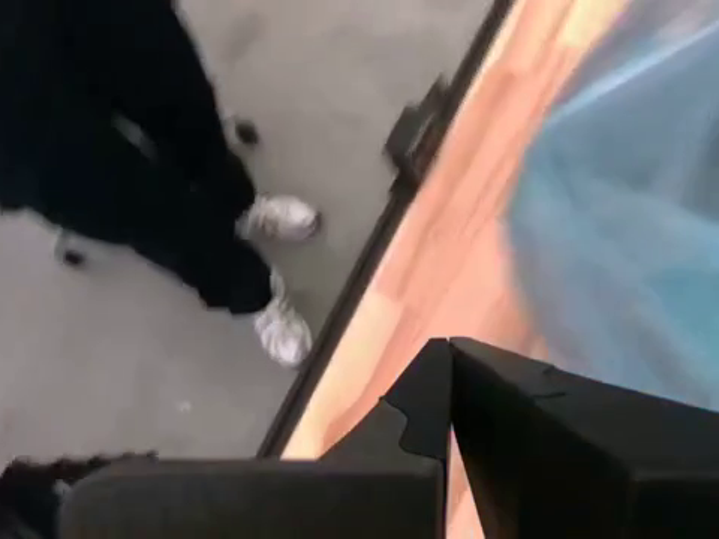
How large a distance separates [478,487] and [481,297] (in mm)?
312

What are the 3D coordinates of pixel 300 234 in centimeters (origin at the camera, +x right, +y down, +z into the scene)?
(-15.0, -9.1, 127.8)

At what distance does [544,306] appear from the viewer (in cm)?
36.7

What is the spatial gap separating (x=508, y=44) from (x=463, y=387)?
0.444 metres

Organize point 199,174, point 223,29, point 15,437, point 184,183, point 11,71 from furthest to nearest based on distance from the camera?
point 223,29, point 15,437, point 199,174, point 184,183, point 11,71

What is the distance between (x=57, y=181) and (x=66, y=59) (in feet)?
0.536

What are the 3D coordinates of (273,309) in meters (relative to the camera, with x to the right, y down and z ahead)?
(-0.200, 0.094, 1.163)

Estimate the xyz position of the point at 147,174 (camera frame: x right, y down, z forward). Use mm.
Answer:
(-335, -151, 801)

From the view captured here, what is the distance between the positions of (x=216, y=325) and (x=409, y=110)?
0.998m

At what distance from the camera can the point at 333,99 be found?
4.732 ft

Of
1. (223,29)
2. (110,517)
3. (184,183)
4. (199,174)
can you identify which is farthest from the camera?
(223,29)

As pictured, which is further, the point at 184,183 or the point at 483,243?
the point at 184,183

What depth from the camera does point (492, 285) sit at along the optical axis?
15.10 inches

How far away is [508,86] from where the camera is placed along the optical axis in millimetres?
433

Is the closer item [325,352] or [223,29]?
[325,352]

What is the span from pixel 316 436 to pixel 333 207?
0.996 m

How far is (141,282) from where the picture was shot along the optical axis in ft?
4.501

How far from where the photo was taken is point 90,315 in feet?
4.552

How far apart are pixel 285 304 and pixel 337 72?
0.726 meters

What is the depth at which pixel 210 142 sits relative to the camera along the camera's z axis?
0.989 m

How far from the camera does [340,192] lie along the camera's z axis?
1.341m

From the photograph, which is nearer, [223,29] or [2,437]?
[2,437]

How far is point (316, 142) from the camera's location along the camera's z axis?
1412mm
